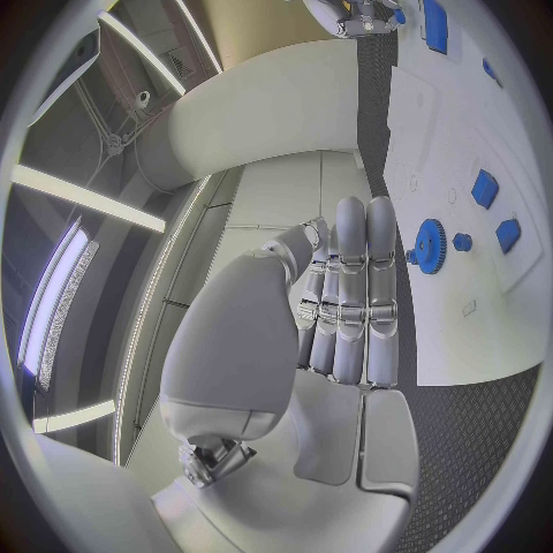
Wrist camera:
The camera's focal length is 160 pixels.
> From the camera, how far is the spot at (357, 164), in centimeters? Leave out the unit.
136.6
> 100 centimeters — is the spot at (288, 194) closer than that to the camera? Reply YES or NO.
NO
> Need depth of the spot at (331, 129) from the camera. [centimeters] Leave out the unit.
118.8
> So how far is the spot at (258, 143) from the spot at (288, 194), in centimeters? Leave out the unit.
53.9
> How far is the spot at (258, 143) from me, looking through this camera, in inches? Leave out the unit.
52.8
